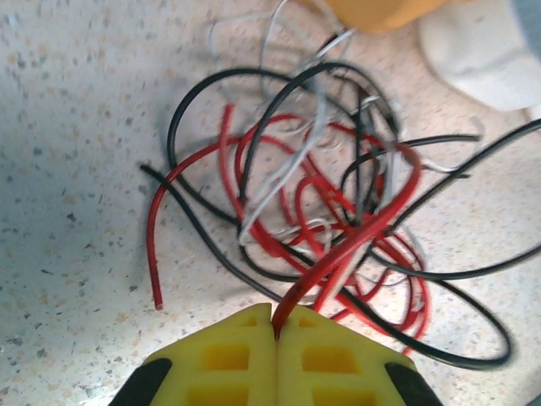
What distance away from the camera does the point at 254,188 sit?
16.6 cm

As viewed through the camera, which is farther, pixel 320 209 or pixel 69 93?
pixel 320 209

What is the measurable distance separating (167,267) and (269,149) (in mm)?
76

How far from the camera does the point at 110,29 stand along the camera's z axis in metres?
0.138

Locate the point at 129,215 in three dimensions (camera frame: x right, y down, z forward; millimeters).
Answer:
(-57, 5, 136)

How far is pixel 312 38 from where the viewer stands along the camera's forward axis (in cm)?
19.5

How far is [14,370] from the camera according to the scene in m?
0.113

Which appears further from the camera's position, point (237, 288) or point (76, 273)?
point (237, 288)

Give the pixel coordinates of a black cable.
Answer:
[204, 83]

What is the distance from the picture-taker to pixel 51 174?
0.403 feet

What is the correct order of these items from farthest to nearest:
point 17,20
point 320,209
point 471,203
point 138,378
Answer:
1. point 471,203
2. point 320,209
3. point 17,20
4. point 138,378

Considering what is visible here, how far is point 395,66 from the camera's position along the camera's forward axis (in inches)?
9.15

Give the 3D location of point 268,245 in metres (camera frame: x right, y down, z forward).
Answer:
(-0.001, 0.019, 0.153)

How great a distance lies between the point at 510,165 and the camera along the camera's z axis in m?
0.309

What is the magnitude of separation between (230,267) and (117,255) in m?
0.048

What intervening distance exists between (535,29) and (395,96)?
83mm

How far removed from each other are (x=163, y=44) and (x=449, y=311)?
0.813 ft

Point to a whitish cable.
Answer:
(282, 180)

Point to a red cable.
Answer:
(359, 241)

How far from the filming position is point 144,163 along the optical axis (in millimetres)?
140
